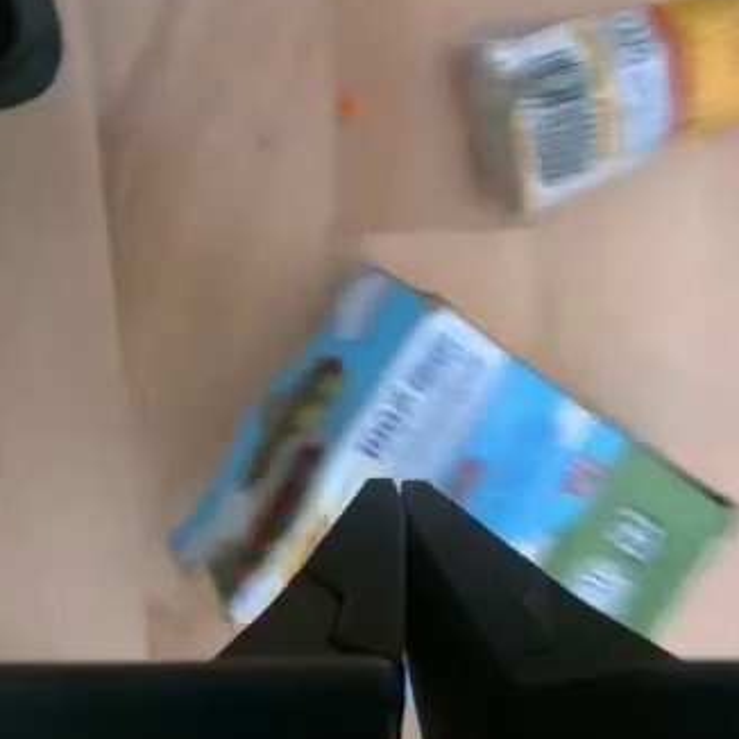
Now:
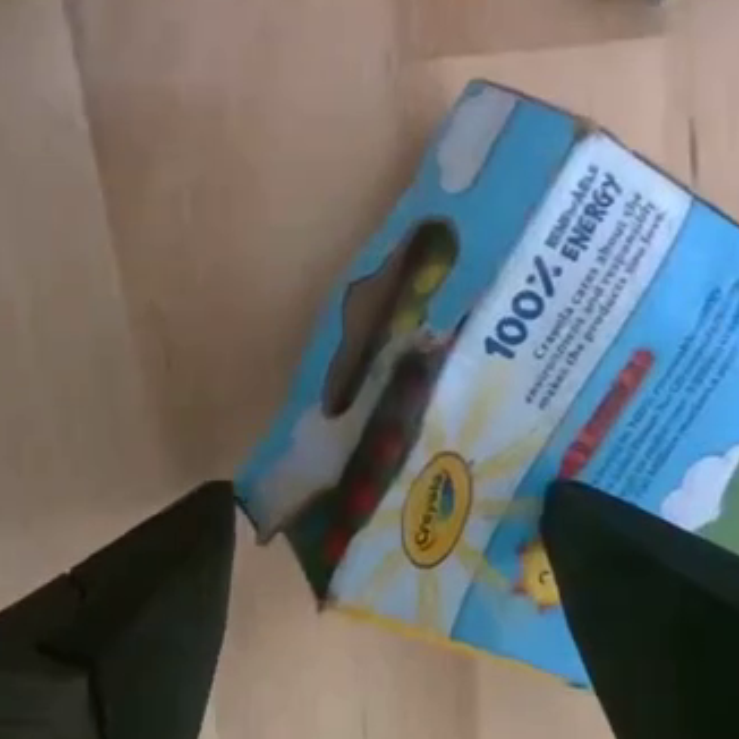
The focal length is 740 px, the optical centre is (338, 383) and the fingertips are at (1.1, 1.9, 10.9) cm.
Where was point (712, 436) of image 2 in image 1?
[524, 523]
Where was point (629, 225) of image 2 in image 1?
[464, 372]
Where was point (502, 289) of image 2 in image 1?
[370, 410]
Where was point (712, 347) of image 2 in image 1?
[523, 460]
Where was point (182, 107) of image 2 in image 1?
[178, 247]
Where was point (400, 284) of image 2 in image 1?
[303, 397]
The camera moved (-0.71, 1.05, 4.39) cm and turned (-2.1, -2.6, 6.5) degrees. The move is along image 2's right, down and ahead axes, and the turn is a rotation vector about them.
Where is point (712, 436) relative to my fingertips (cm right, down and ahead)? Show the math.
Same point in image 1: (524, 523)
Lens distortion: small
Without the rotation = (524, 523) rotated by (2.1, 2.6, -6.5) degrees = (572, 473)
Parallax in x = 572 - 712 = -140 px
Pixels from centre = 572 - 338 = 234 px
Depth = (focal length * move right - pixels from centre * move ahead) / parallax = (740 * (-0.71) - 234 * 4.39) / (-140) = (-525.4 - 1027.26) / (-140) = -1552.66 / (-140) = 11.1 cm
Right of the camera = (x - centre x) * depth / focal length = (712 - 338) * 11.1 / 740 = 5.6 cm
Down from the camera = (y - centre y) * depth / focal length = (436 - 383) * 11.1 / 740 = 0.8 cm
Offset = (right, down, depth) - fingertips = (5.6, 0.8, 11.1) - (1.1, 1.9, 10.9) = (4.5, -1.1, 0.2) cm
Between the fingers? maybe
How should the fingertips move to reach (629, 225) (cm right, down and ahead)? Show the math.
Same point in image 1: (464, 372)
Lens distortion: small
Without the rotation = (464, 372) rotated by (2.1, 2.6, -6.5) degrees = (495, 328)
Parallax in x = 495 - 629 = -134 px
Pixels from centre = 495 - 338 = 157 px
Depth = (focal length * move right - pixels from centre * move ahead) / parallax = (740 * (-0.71) - 157 * 4.39) / (-134) = (-525.4 - 689.23) / (-134) = -1214.63 / (-134) = 9.1 cm
Right of the camera = (x - centre x) * depth / focal length = (629 - 338) * 9.1 / 740 = 3.6 cm
Down from the camera = (y - centre y) * depth / focal length = (225 - 383) * 9.1 / 740 = -1.9 cm
Offset = (right, down, depth) - fingertips = (3.6, -1.9, 9.1) - (1.1, 1.9, 10.9) = (2.5, -3.8, -1.8) cm
Between the fingers? no
